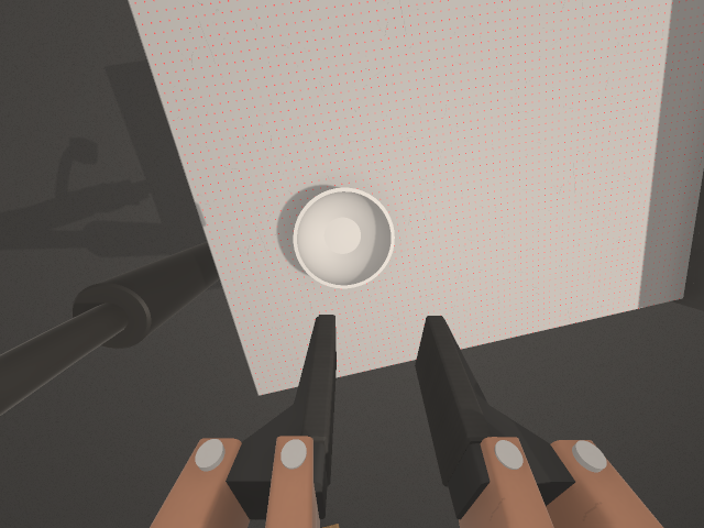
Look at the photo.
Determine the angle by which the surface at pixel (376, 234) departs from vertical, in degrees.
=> 47
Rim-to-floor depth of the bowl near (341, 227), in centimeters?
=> 3.8
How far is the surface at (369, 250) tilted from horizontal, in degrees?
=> 37
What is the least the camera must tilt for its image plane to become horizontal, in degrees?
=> 15
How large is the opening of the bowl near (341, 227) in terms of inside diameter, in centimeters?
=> 11.3
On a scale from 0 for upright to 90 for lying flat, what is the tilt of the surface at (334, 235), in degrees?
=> 90
